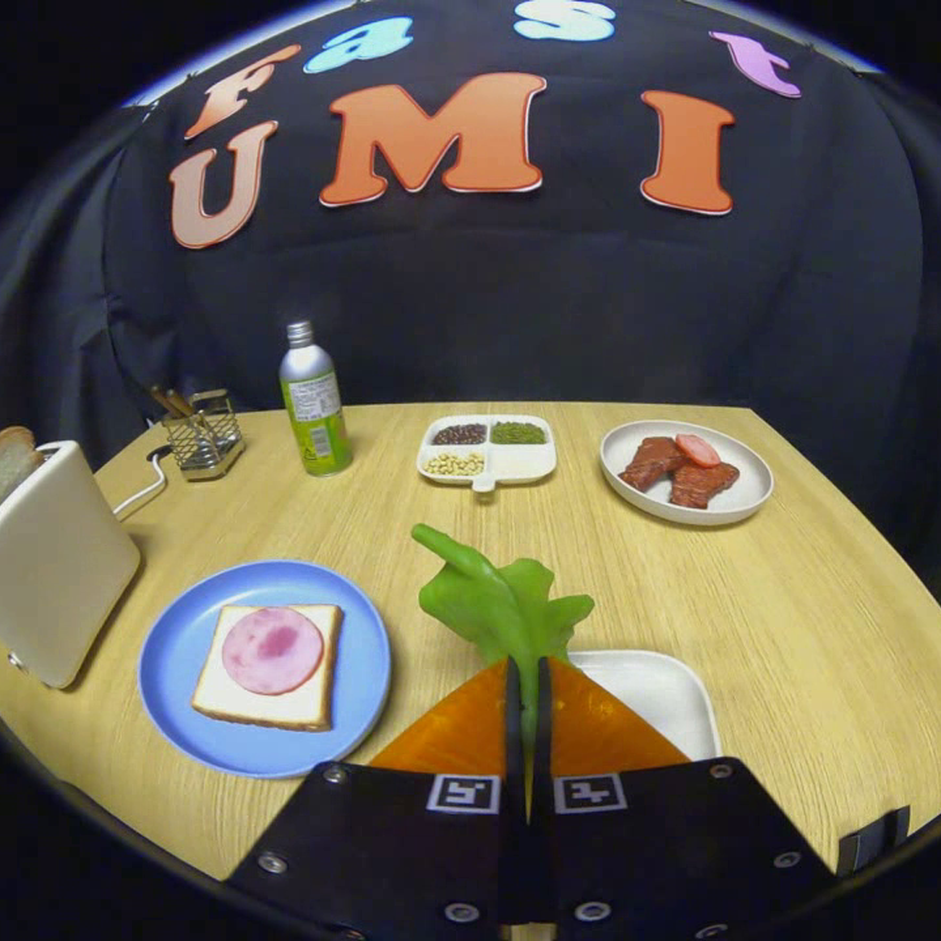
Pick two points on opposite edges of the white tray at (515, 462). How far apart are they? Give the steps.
Real size ~ 16.3 cm
Edge pixels: (418, 453), (556, 453)
Size in the image = 556 - 418 = 138 px
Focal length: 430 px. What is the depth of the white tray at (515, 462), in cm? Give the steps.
Distance from the camera = focal length * real size / size in the image = 430 * 16.3 / 138 = 50.8 cm
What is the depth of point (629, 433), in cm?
53.3
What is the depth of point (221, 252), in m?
0.539
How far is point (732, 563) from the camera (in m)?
0.355
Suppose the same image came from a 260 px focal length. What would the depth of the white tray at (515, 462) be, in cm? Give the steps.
Distance from the camera = focal length * real size / size in the image = 260 * 16.3 / 138 = 30.7 cm
